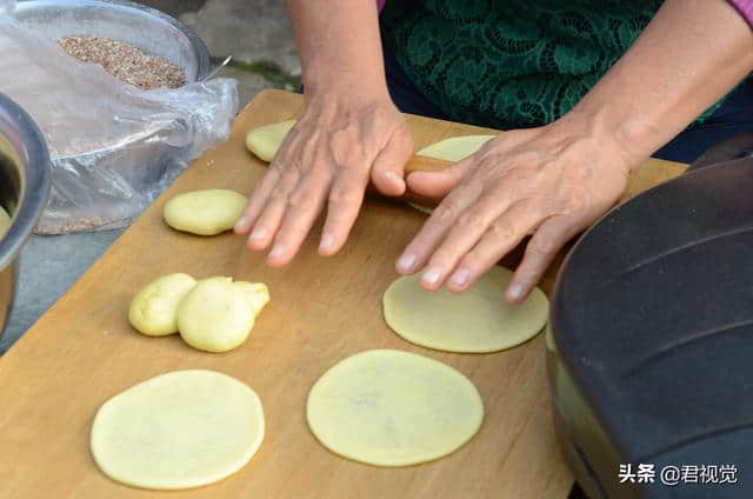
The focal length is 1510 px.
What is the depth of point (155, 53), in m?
1.291
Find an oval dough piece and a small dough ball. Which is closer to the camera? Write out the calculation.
Oval dough piece: pixel (393, 408), depth ≈ 93.1 cm
Small dough ball: pixel (205, 211), depth ≈ 107.6 cm
Compare the depths: 93.1 < 107.6
Closer: oval dough piece
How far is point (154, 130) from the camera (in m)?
1.148
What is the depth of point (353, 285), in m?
1.032
